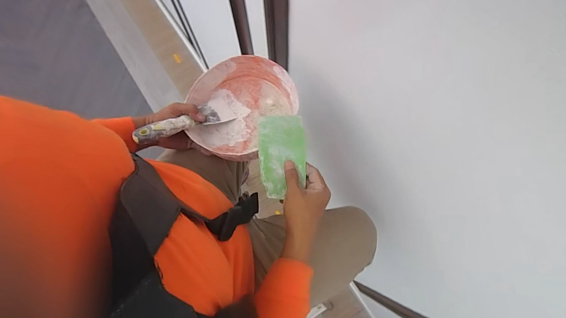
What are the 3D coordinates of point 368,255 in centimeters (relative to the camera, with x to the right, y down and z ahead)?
(18.9, 21.4, 66.8)

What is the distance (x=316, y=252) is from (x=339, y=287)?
117 mm

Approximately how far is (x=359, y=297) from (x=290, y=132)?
199.5 centimetres

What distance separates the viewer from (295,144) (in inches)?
20.50

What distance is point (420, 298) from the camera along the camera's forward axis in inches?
35.13

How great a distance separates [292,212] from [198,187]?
15.3 cm

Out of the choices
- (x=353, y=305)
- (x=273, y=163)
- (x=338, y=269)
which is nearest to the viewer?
(x=273, y=163)

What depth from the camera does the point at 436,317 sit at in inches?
33.31

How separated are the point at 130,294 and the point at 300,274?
0.28m

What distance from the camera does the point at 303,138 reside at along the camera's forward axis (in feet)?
1.72

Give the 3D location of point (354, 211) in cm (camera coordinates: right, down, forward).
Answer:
(16.5, 12.1, 69.2)

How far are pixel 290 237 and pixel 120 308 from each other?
0.996ft

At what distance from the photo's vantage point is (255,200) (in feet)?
1.65

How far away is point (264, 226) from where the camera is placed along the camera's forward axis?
632mm

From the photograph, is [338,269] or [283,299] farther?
[338,269]

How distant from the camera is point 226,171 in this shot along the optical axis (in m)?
0.62

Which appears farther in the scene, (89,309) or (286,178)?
(286,178)

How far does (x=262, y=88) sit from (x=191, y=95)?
14.3 centimetres

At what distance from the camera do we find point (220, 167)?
24.65 inches

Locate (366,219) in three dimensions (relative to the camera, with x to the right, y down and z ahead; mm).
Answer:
(186, 134, 670)

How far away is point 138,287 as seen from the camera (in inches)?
7.60

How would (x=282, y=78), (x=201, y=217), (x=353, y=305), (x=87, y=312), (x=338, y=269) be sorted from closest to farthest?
(x=87, y=312) → (x=201, y=217) → (x=282, y=78) → (x=338, y=269) → (x=353, y=305)
